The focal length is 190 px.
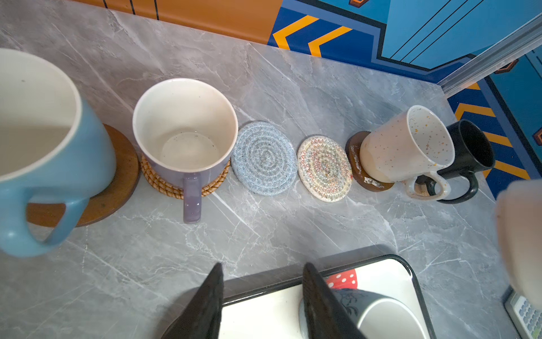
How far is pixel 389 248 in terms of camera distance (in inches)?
12.23

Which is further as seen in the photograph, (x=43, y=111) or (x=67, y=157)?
(x=43, y=111)

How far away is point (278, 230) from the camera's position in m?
0.259

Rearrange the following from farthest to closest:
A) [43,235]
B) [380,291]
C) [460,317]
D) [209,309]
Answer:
1. [460,317]
2. [380,291]
3. [43,235]
4. [209,309]

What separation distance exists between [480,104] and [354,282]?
2.083ft

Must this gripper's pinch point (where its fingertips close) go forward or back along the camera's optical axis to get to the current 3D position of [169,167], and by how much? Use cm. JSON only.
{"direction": "forward", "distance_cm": 5.8}

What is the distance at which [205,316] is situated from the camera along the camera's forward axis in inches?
2.59

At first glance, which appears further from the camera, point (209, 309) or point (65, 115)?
point (65, 115)

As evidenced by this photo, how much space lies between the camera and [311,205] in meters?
0.288

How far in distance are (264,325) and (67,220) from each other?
0.213 m

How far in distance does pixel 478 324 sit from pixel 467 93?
560 mm

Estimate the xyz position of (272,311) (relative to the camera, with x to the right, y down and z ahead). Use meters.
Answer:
(0.010, 0.158, 0.221)

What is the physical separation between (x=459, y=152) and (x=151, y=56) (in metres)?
0.491

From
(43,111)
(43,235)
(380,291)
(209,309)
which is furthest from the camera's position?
(380,291)

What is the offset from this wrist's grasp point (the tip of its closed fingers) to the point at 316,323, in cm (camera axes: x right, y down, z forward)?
(2.1, 0.7, -1.9)

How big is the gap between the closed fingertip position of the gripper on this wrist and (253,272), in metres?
0.156

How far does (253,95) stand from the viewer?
0.320 metres

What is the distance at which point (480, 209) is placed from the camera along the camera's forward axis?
427 mm

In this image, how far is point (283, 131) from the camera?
316 millimetres

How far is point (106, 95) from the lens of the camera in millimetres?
243

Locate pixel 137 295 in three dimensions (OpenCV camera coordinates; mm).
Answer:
(-127, 121, 191)

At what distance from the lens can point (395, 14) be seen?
37.9 centimetres

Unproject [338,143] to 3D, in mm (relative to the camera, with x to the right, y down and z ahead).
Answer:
(137, -39, 349)

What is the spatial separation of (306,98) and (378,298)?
0.300 m

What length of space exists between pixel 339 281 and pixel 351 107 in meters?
0.303

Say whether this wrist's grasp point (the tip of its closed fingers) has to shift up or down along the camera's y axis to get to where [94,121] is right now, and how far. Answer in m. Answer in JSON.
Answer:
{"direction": "up", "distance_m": 0.081}
